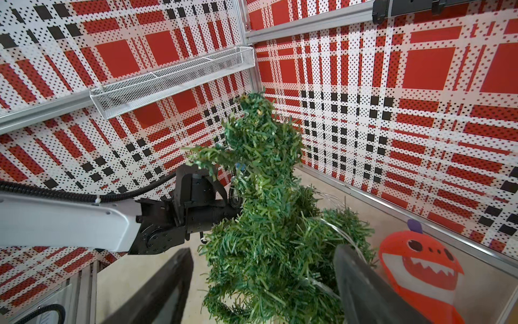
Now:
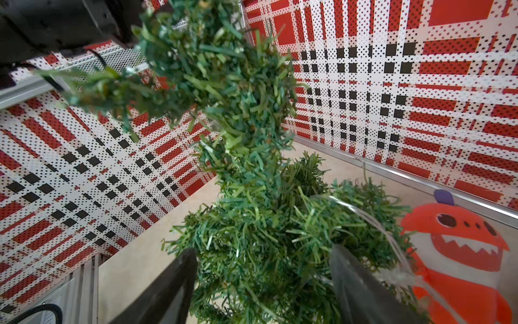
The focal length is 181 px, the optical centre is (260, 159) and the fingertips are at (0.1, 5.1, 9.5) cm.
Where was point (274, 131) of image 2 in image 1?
[289, 176]
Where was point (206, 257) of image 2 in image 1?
[227, 260]
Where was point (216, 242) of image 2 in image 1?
[236, 248]
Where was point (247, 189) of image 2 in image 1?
[268, 210]
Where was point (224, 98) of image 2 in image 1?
[262, 156]
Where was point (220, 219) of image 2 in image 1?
[243, 230]
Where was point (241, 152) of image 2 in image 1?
[268, 187]
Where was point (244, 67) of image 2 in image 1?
[275, 140]
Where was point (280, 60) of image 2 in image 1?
[295, 135]
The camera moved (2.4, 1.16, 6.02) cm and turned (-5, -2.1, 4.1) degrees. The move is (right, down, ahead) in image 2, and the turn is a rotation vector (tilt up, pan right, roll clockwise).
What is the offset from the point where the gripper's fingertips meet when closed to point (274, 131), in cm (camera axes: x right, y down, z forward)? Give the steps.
Match in image 1: (289, 176)
Lens distortion: small, but non-square pixels can throw off triangulation
Estimated depth: about 10.3 cm
Right of the camera = (x - centre x) * depth / focal length = (274 - 260) * 10.3 / 181 = 0.8 cm
Down from the camera = (y - centre y) * depth / focal length = (131 - 159) * 10.3 / 181 = -1.6 cm
From the fingertips = (right, down, depth) - fingertips = (0.8, -1.6, 10.3) - (0.1, 5.1, 9.5) = (0.7, -6.7, 0.8) cm
Between the fingers? no
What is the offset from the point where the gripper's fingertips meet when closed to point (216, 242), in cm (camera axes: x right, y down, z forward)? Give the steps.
Match in image 1: (236, 248)
Lens distortion: small
Without the rotation = (236, 248) rotated by (5, 2.1, -4.1) degrees = (249, 230)
Shift in x = 249 - 216 = 33 px
Pixels from centre = 249 - 260 = -11 px
Depth = (focal length * move right - pixels from centre * move ahead) / shift = (181 * 2.4 - (-11) * 6.02) / 33 = (434.4 - (-66.22)) / 33 = 500.62 / 33 = 15.2 cm
Right of the camera: about -3.7 cm
Down from the camera: about 6.5 cm
From the fingertips = (right, down, depth) - fingertips = (-3.7, 6.5, 15.2) - (0.1, 5.1, 9.5) = (-3.8, 1.4, 5.7) cm
Between the fingers? no
